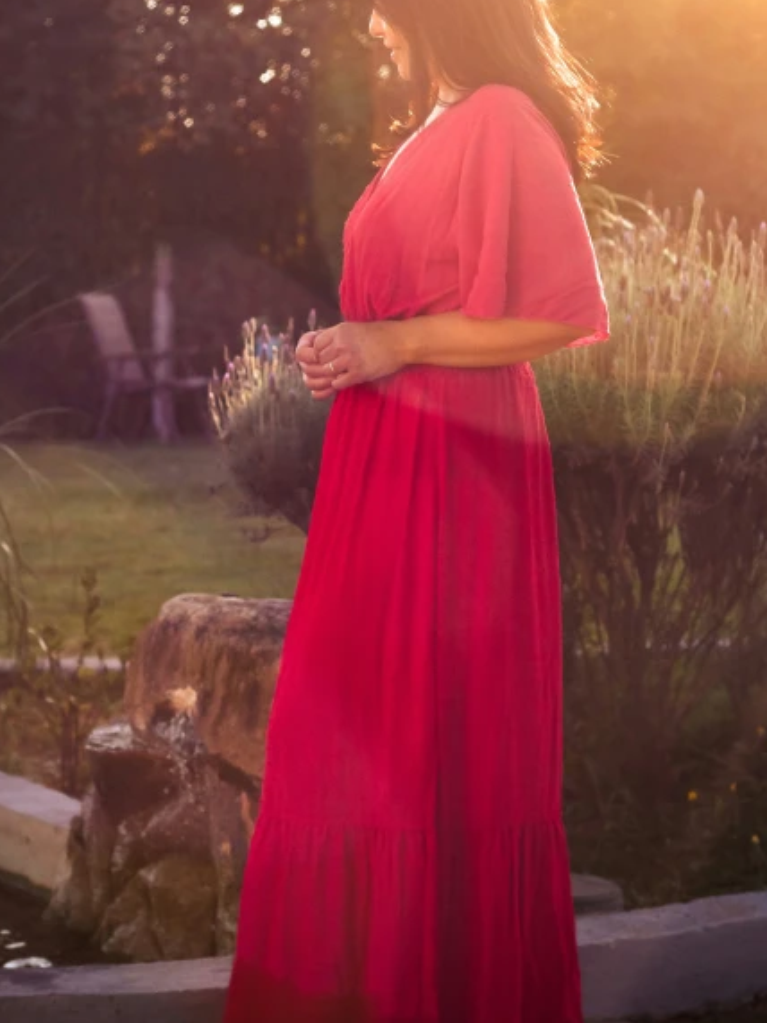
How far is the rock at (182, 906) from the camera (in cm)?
472.7
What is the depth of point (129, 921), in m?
4.738
